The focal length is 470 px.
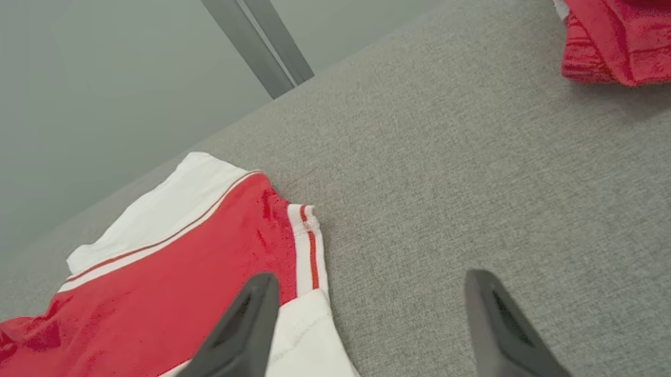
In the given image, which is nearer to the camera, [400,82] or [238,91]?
[400,82]

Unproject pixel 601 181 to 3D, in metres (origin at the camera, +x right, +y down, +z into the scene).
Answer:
(0.107, -0.003, 0.185)

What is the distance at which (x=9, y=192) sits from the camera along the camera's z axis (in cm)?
78.1

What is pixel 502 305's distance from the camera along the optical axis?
0.296ft

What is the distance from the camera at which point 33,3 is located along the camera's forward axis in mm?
633

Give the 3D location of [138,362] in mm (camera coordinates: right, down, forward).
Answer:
(-100, 88, 233)

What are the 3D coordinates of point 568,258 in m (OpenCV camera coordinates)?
(0.087, 0.026, 0.169)

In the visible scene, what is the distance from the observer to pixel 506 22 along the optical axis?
12.09 inches

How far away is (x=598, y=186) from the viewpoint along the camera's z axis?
0.185 meters

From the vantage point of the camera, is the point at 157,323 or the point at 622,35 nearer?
the point at 622,35

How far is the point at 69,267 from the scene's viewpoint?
37.8 cm

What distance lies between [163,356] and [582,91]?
0.241 m

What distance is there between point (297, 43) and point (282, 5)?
0.054 m

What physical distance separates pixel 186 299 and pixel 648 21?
0.815 feet

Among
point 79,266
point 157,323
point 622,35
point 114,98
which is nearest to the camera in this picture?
point 622,35

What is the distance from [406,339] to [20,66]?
71.0 centimetres

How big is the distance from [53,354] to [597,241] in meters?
0.305

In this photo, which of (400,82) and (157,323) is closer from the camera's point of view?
(157,323)

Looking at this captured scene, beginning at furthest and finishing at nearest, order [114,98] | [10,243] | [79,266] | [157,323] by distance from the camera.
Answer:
[10,243]
[114,98]
[79,266]
[157,323]

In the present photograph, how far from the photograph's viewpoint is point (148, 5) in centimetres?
64.9

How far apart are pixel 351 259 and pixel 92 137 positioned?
654 millimetres

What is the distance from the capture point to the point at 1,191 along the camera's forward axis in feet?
2.559

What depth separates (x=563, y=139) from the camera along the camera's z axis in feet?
0.688
